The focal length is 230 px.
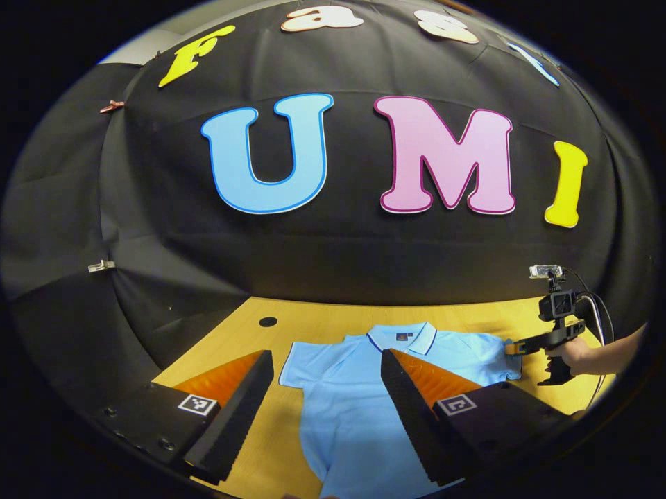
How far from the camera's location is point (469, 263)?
48.1 centimetres

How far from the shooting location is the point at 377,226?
0.48m

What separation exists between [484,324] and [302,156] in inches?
24.74

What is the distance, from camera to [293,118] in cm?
40.3

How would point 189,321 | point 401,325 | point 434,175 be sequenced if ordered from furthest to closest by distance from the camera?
1. point 189,321
2. point 401,325
3. point 434,175

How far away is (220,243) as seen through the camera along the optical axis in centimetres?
55.4

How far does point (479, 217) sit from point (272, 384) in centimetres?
58.4

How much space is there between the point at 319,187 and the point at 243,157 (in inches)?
7.94

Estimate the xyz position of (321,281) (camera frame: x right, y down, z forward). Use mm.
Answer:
(-30, 96, 584)

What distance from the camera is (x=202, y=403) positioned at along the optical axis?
6.0cm

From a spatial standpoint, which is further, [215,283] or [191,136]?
[215,283]

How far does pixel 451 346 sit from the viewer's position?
389 mm

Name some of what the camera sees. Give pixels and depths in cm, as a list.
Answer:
- light blue polo shirt (356, 422): 23.9 cm
- wooden table (329, 315): 57.2 cm

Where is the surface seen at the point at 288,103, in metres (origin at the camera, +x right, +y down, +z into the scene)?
(-0.098, -0.369, 0.390)

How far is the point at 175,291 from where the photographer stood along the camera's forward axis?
572 mm

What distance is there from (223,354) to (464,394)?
49.8cm

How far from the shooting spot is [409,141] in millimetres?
391

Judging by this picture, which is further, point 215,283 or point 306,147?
point 215,283
